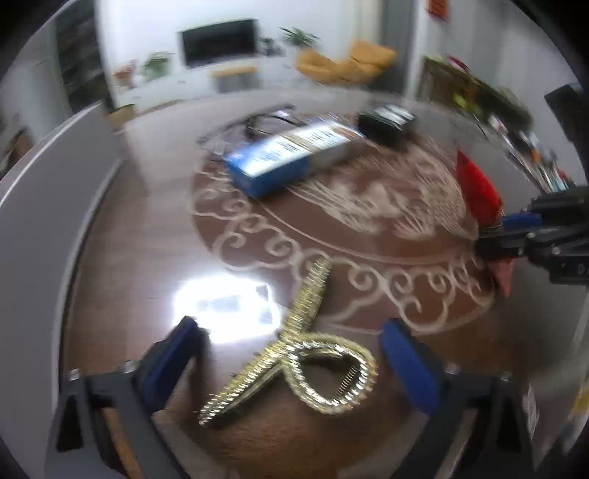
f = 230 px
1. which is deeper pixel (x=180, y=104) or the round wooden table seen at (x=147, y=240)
pixel (x=180, y=104)
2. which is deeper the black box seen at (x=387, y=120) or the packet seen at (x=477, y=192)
the black box
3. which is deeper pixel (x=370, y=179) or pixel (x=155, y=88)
pixel (x=155, y=88)
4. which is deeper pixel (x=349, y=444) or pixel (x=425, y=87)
pixel (x=425, y=87)
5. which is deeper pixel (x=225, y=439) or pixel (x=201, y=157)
pixel (x=201, y=157)
